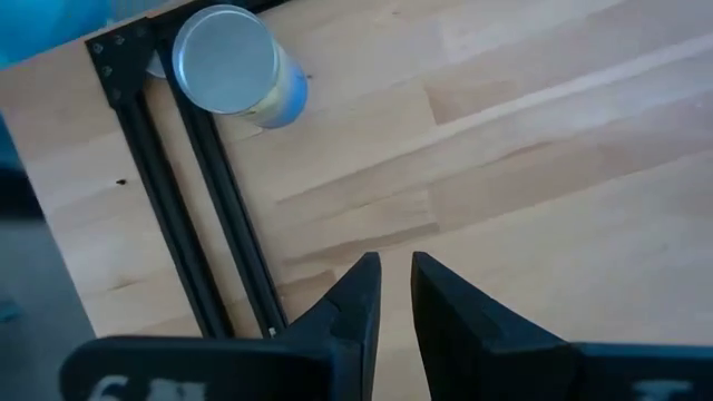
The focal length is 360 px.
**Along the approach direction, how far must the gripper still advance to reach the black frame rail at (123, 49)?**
around 23.5 cm

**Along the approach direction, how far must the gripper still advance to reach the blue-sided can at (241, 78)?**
around 14.9 cm

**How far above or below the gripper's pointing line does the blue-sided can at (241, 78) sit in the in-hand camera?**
up: 5.2 cm

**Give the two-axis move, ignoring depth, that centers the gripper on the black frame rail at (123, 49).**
left: 21.3 cm, then up: 7.6 cm

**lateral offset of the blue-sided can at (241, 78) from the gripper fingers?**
left: 8.7 cm

